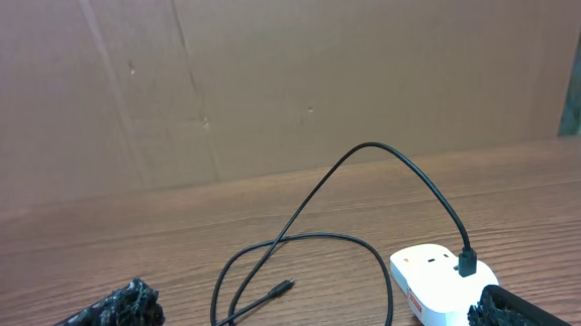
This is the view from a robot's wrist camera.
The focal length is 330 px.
For the fingers to line up with the connector at column 468, row 260, the hand should shift 12 centimetres to the right.
From the lens, the connector at column 468, row 260 is about 26 centimetres away.
